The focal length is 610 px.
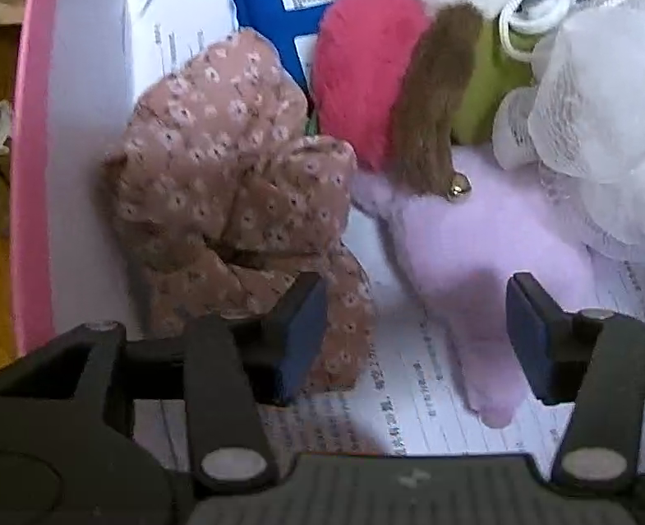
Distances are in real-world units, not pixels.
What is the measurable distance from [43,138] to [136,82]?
0.12m

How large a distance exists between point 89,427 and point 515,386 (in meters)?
0.15

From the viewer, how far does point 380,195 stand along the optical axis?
207mm

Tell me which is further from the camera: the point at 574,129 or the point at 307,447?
the point at 307,447

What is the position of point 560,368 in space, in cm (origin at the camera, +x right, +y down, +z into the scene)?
(4.3, 2.1, 10.7)

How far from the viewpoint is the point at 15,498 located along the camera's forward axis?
0.06 meters

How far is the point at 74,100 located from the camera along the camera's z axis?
0.519ft

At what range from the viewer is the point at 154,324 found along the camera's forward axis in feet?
0.63

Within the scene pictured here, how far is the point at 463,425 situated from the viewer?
0.667ft

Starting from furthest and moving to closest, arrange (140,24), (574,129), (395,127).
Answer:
(140,24) → (395,127) → (574,129)

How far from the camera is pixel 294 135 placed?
19.5 centimetres

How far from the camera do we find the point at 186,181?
0.567ft

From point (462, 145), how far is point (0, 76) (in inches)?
43.07

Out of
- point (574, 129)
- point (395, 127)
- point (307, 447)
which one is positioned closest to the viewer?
point (574, 129)

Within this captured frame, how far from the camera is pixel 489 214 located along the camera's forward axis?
192 millimetres

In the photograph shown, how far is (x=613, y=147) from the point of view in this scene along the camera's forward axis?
148 millimetres

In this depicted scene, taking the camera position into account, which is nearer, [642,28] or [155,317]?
[642,28]

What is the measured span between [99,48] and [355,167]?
3.88 inches

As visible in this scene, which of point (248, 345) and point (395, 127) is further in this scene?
point (395, 127)

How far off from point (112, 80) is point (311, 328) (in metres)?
0.13

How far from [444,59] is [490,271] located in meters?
0.07

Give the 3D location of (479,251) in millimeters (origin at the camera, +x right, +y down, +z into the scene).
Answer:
(49, -3, 191)

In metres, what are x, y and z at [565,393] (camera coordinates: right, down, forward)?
(0.045, 0.026, 0.109)
